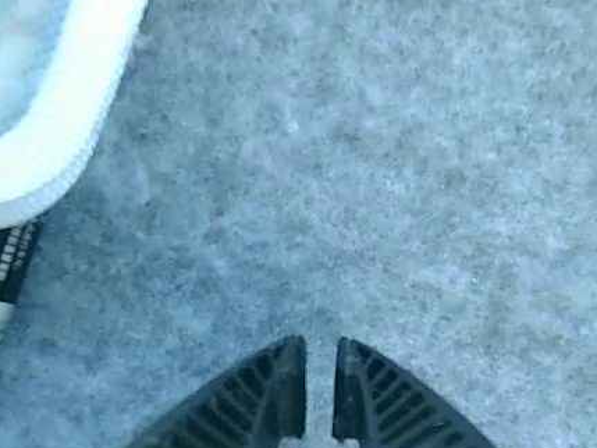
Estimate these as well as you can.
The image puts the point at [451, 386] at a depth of 5.4 inches.
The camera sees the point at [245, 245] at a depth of 5.5 inches.
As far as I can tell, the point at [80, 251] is 5.4 inches from the camera.
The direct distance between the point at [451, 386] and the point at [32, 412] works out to 3.5 inches.
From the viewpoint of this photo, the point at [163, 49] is 5.7 inches away.
